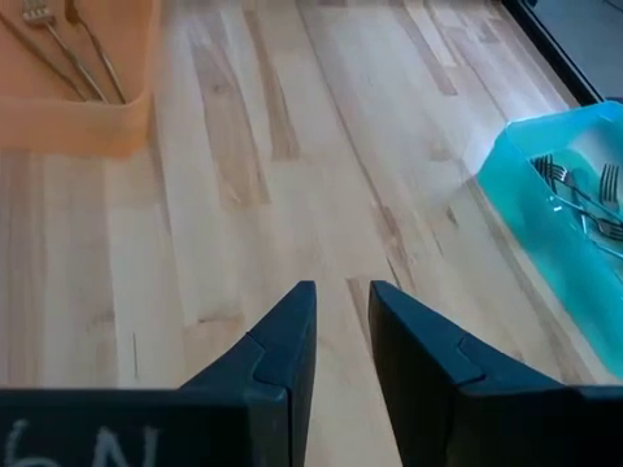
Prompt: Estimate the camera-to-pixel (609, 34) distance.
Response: Roughly 2479 mm.

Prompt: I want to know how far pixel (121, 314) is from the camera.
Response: Roughly 299 mm.

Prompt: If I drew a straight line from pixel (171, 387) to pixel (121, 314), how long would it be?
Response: Roughly 64 mm.

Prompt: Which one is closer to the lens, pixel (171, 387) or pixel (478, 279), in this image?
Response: Pixel (171, 387).

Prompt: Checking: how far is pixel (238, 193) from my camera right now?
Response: Roughly 372 mm.

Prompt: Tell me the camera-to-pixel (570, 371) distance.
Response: Roughly 354 mm.

